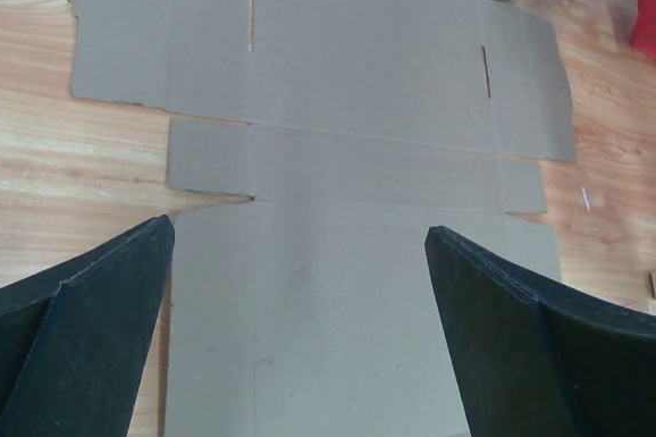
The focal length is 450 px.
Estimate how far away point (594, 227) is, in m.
0.477
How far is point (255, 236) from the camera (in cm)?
32.1
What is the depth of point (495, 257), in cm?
11.1
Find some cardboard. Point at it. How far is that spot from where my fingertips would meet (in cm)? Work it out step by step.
Where the fingertips would meet: pixel (297, 229), depth ~ 14.9 cm
Cardboard: pixel (259, 161), depth ~ 33.5 cm
Forward = object depth - fingertip depth = 33.5 - 14.9 = 18.6 cm
Right of the fingertips ~ -3.0 cm
Down from the fingertips ~ -2.8 cm
Distance = sqrt(forward**2 + right**2 + down**2) = sqrt(18.6**2 + (-3.0)**2 + (-2.8)**2) = 19.0 cm
